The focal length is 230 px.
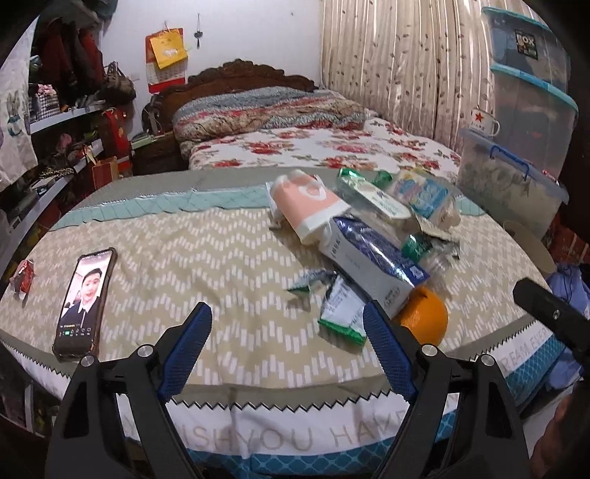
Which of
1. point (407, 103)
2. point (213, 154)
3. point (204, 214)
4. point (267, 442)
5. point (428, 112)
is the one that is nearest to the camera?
point (267, 442)

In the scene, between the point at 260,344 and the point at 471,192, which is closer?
the point at 260,344

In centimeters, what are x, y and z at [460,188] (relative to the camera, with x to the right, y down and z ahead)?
(62.8, -22.0, 64.2)

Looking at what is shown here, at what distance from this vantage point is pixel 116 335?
0.547 feet

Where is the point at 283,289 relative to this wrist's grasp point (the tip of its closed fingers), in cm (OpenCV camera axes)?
(-0.6, 0.9, 10.3)

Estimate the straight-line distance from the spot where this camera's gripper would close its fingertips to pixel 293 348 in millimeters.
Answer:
73

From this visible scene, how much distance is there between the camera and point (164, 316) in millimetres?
195

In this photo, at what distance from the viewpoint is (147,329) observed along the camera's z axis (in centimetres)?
18.0

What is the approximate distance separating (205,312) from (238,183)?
0.386 m

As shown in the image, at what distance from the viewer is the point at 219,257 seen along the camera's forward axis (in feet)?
0.878

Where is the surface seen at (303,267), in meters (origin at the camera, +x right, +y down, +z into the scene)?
(0.016, 0.023, 0.260)

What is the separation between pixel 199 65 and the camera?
1517mm

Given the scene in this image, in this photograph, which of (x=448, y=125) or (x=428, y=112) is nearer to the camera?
(x=448, y=125)

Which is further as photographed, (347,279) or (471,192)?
(471,192)

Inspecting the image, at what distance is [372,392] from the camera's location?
14.9 cm

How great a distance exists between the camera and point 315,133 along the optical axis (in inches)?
48.94

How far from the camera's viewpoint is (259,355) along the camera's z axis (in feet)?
0.574

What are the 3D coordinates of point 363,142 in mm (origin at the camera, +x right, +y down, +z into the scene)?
(404, -579, 1110)

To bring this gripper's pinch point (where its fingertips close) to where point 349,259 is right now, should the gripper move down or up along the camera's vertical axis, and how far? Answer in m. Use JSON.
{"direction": "up", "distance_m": 0.023}

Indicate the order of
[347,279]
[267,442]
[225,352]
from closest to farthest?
[267,442] < [225,352] < [347,279]

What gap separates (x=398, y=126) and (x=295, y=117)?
0.795 m

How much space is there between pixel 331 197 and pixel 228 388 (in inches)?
9.40

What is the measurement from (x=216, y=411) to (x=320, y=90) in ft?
8.776

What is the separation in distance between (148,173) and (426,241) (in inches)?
76.76

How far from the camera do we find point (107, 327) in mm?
171

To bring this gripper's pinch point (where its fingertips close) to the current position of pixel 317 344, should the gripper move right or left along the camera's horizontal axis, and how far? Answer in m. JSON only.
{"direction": "right", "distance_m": 0.025}

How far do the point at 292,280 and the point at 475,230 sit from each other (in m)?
0.402
